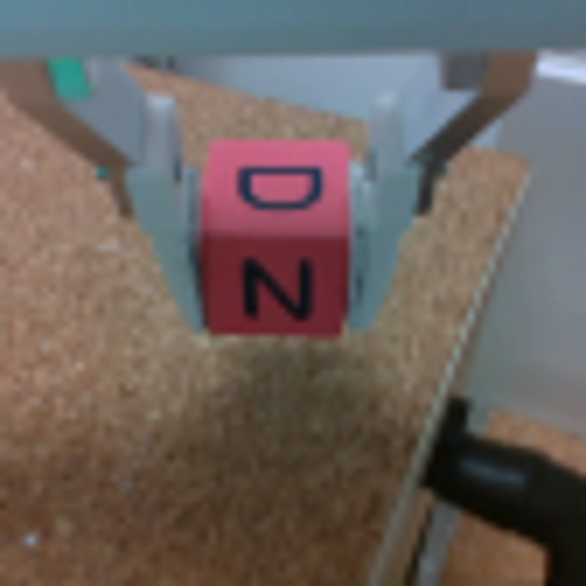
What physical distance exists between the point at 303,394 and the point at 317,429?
13 mm

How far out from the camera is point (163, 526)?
0.186 meters

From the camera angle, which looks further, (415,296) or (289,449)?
(415,296)

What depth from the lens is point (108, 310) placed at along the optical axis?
0.242 m

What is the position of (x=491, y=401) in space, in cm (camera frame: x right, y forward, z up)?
(12.4, 47.6, -6.9)

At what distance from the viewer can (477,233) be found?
10.85 inches

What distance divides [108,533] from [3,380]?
64 millimetres

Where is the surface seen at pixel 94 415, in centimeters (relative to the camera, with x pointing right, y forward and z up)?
(-5.9, 21.0, -3.5)

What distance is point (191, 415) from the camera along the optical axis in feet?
0.693

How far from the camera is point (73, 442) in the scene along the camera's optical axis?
203 millimetres

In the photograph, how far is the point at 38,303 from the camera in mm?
244

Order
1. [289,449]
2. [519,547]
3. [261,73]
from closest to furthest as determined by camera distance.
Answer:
1. [289,449]
2. [519,547]
3. [261,73]

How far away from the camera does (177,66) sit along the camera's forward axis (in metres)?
0.865

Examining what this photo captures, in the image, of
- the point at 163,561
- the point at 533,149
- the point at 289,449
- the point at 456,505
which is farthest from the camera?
the point at 533,149

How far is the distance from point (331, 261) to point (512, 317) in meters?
0.277

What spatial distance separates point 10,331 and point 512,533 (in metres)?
0.191

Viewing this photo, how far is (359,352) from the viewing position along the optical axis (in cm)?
23.1

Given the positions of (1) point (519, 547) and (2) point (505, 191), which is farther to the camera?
(1) point (519, 547)

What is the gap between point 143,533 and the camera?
0.604ft

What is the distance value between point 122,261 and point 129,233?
0.052ft

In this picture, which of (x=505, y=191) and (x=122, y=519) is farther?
(x=505, y=191)

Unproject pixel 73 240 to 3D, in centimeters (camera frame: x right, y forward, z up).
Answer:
(-8.2, 26.8, 1.9)

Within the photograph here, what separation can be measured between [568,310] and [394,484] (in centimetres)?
26.5
